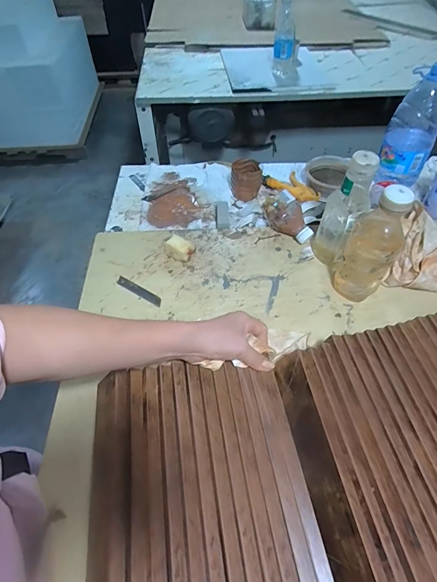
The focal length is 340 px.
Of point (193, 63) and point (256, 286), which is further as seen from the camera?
point (193, 63)

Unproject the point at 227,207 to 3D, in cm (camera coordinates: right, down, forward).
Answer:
(1.9, -18.3, 74.8)

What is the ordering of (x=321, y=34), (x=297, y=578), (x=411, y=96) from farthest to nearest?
1. (x=321, y=34)
2. (x=411, y=96)
3. (x=297, y=578)

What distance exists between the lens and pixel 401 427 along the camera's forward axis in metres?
0.40

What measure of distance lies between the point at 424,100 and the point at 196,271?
1.874ft

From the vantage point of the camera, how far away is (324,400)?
0.43 meters

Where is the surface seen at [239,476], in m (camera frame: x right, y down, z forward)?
(0.023, 0.202, 0.373)

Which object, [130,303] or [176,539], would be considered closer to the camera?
[176,539]

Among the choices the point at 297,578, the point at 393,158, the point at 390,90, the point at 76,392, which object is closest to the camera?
the point at 297,578

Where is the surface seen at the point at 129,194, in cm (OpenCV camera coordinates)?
(-20.5, -22.3, 79.1)

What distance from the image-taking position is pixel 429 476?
14.68 inches

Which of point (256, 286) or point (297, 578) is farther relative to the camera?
point (256, 286)

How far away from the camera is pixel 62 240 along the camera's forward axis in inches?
79.96

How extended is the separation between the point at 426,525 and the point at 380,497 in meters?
0.04

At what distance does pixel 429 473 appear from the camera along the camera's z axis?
37.5cm

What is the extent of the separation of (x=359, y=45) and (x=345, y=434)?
5.018ft

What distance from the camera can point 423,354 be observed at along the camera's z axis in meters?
0.46

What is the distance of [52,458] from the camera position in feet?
1.43

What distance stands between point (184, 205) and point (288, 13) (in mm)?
740

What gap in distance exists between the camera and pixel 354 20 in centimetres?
149.6

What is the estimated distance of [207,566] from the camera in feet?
1.07

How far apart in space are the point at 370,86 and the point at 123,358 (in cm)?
126.0

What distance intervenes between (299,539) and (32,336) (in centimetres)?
32.8
